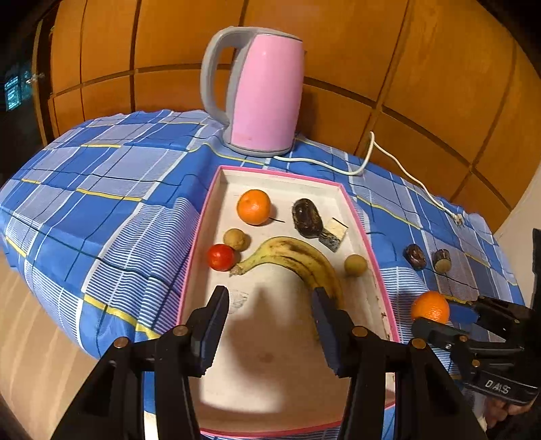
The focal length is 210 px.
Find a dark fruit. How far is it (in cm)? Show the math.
Position in the image: (307, 220)
Edge pixels: (298, 200), (314, 237)
Size in the image = √((314 − 298)² + (237 − 200)²) = 40 px
Physical size ≈ 4.7 cm
Distance = focal length × physical size ÷ size in the image = 210 × 4.7 ÷ 40 = 24.7 cm
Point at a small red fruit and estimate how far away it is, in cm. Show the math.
Position in the image: (220, 256)
Edge pixels: (207, 257), (234, 257)
Size in the image = 234 − 207 = 27 px
Physical size ≈ 2.5 cm
Distance = focal length × physical size ÷ size in the image = 210 × 2.5 ÷ 27 = 19.4 cm
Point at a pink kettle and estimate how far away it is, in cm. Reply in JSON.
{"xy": [260, 116], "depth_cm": 31.2}
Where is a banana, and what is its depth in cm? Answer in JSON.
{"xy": [293, 254], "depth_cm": 20.1}
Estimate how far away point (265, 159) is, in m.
0.366
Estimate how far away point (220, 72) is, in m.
0.416
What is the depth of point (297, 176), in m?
0.293
